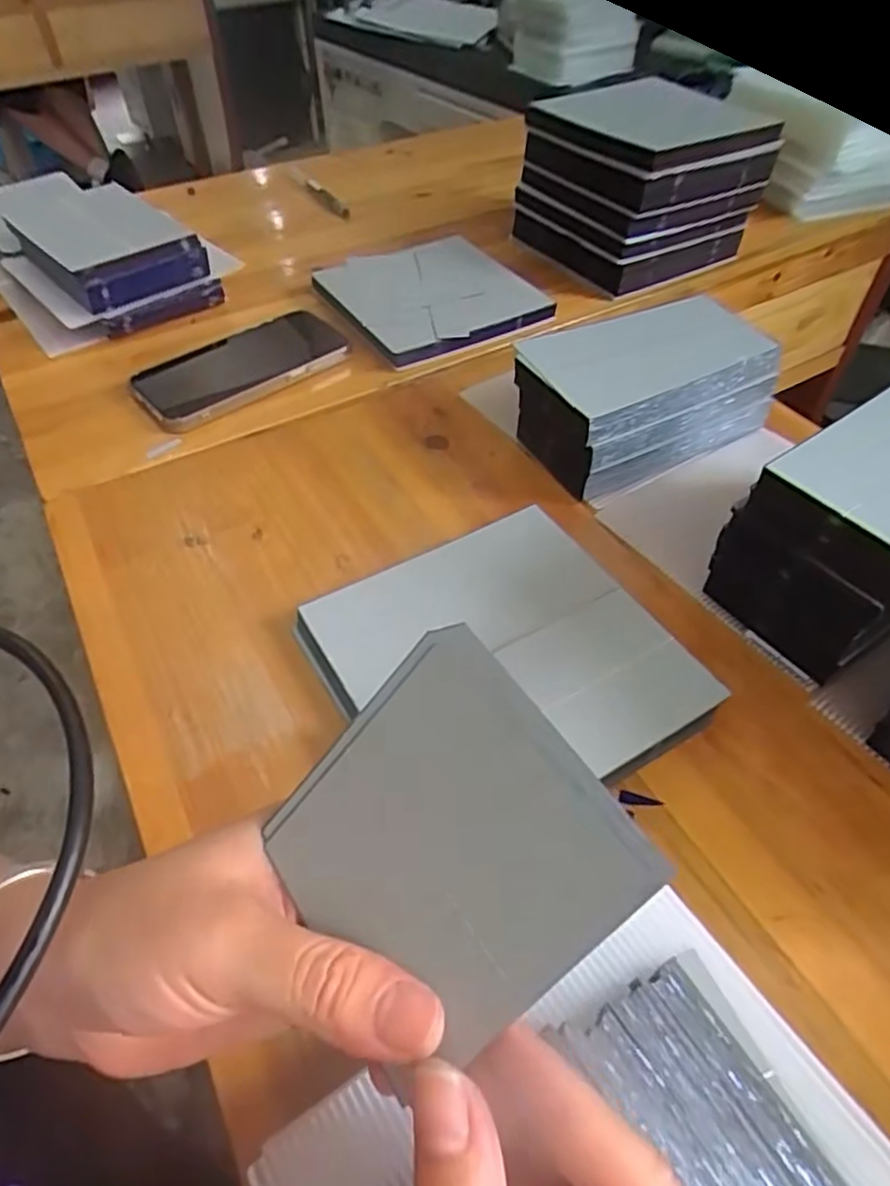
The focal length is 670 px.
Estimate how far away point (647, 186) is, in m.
0.56
